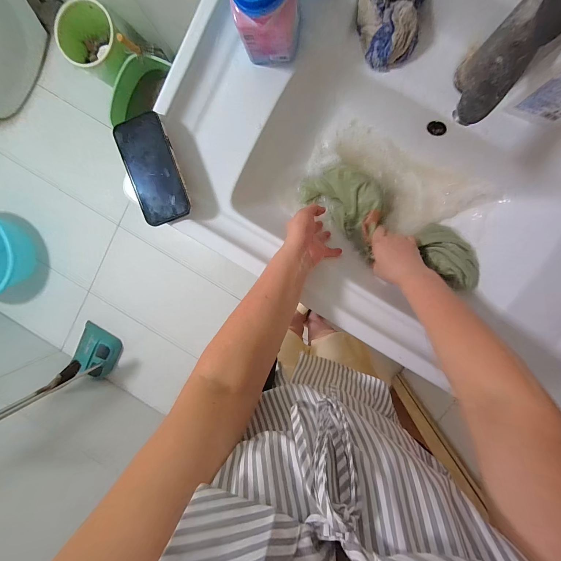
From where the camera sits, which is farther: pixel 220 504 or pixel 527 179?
pixel 527 179

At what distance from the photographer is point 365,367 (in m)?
0.619

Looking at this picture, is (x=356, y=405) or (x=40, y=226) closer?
(x=356, y=405)

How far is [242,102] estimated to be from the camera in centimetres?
43.7

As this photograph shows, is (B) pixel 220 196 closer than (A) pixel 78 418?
Yes

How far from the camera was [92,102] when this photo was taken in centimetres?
149.1

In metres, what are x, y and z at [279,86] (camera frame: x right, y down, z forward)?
(-0.001, -0.313, 0.427)

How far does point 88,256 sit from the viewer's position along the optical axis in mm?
1619

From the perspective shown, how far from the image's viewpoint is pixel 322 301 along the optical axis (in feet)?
1.445

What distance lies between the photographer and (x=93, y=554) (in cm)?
15.1

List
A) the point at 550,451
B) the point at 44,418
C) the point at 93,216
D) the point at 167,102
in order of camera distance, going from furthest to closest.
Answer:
the point at 93,216 > the point at 44,418 > the point at 167,102 > the point at 550,451

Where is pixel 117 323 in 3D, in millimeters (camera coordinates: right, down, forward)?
(-923, 246, 1499)

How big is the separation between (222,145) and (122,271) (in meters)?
1.301

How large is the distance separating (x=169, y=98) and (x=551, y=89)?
516mm

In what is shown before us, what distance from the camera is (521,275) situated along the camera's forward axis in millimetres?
445

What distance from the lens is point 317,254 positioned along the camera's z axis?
0.414 metres

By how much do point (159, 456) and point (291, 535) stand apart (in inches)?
4.51

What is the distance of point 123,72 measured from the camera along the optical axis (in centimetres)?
103.4

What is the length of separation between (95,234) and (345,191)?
1693 mm

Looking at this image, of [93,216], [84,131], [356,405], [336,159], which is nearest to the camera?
[356,405]

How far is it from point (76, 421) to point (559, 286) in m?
1.700

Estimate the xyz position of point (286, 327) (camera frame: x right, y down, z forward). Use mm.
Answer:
(8, 63, 358)

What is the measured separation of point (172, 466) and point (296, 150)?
1.636 feet
